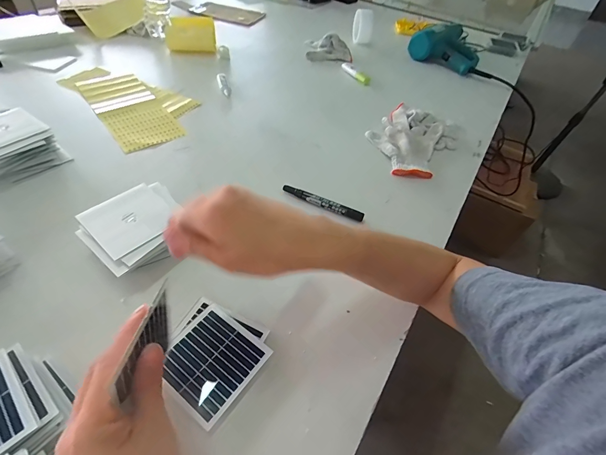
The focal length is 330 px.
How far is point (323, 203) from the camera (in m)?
0.492
